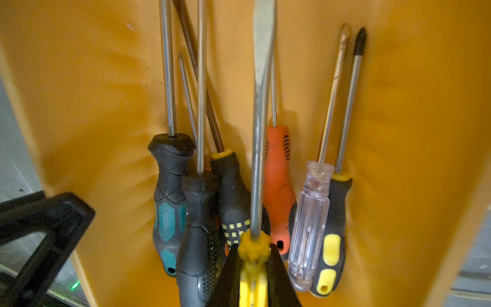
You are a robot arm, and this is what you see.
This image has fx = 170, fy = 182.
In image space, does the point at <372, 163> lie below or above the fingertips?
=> above
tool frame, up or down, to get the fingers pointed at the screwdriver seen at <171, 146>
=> up
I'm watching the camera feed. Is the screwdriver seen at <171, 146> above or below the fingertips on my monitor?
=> above
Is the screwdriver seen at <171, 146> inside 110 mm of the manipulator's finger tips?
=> yes
